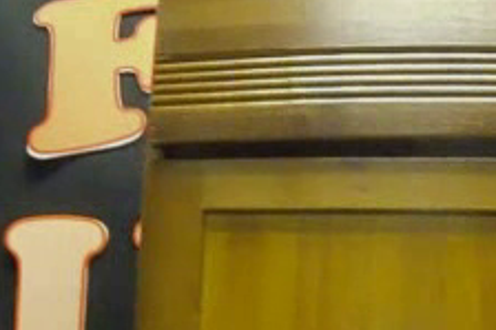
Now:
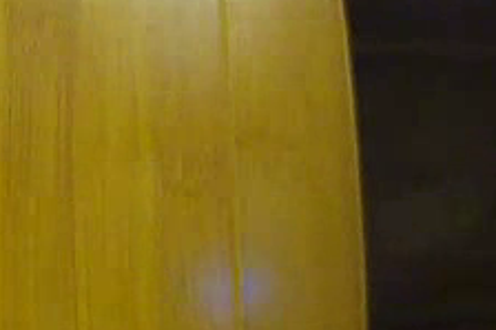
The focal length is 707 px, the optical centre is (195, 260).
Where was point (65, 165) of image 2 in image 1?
out of view
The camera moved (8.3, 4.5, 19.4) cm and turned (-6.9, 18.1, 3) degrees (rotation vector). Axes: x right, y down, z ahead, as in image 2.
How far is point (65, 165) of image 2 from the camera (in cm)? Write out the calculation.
Same point in image 1: out of view, so can't triangulate
Depth by eye ≈ 17.9 cm
